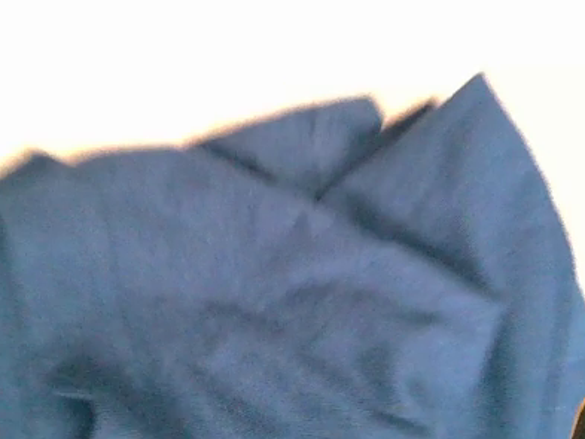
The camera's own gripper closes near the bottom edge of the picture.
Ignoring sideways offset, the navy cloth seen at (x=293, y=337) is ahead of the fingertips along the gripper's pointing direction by 6.7 centimeters.
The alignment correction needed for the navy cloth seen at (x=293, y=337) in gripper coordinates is 0.4 centimeters right and 3.6 centimeters down.
